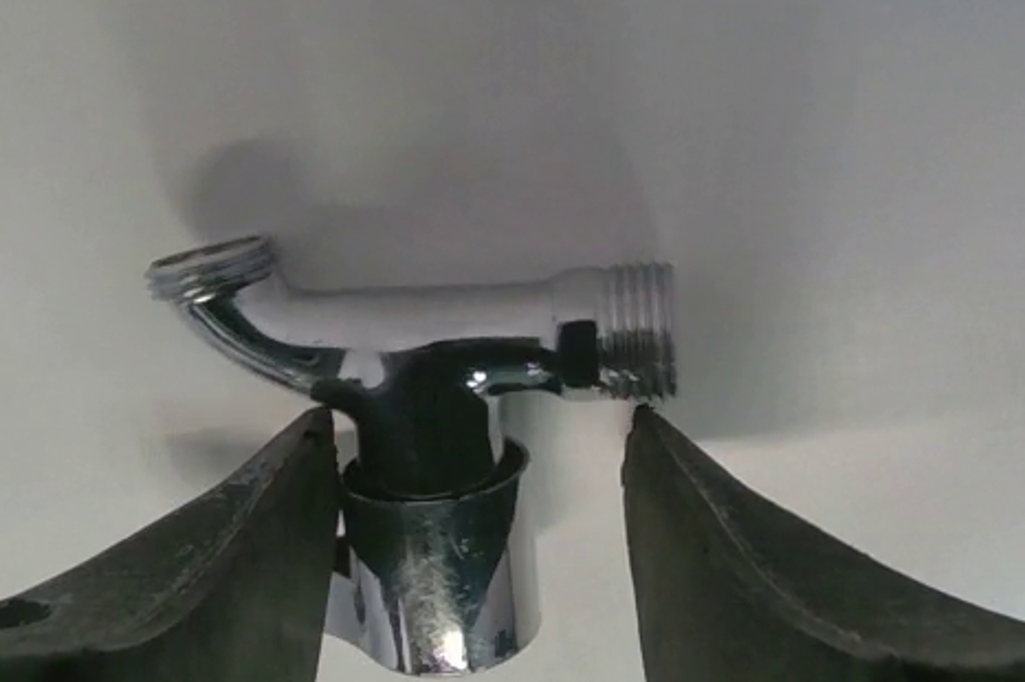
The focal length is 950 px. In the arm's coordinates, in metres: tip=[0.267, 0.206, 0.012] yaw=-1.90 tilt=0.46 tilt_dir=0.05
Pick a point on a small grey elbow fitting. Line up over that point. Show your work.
Small grey elbow fitting: at (405, 355)
Spot straight below the gripper: (483, 428)
Gap right in the picture ≈ -0.009 m
Gap up in the picture ≈ 0.018 m
Picture right, in the arm's axes = (cos(yaw), sin(yaw)) = (cos(-1.90), sin(-1.90)) = (-0.323, -0.946)
Picture up, in the arm's axes = (-sin(yaw), cos(yaw)) = (0.946, -0.323)
Move = gap right × picture right + gap up × picture up = -0.009 × (-0.323, -0.946) + 0.018 × (0.946, -0.323) = (0.020, 0.003) m
New position = tip + move = (0.267, 0.206) + (0.020, 0.003) = (0.287, 0.209) m
Length of the move = √(0.020² + 0.003²) = 0.02022 m
Lined up before moving (within 0.02 m)? 0.02022 ≥ 0.02, so no
